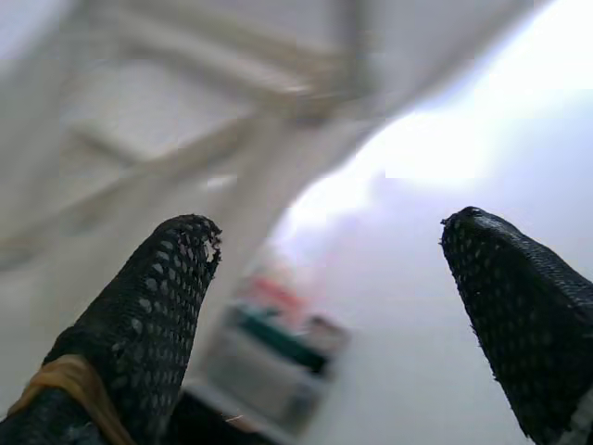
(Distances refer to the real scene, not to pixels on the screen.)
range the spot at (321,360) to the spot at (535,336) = 33.3 inches
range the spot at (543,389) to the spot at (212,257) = 2.9 inches
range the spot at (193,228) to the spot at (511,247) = 2.7 inches
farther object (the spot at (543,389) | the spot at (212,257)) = the spot at (212,257)
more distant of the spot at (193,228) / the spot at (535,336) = the spot at (193,228)
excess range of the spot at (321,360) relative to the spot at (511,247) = 30.8 inches
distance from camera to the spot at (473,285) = 3.3 inches
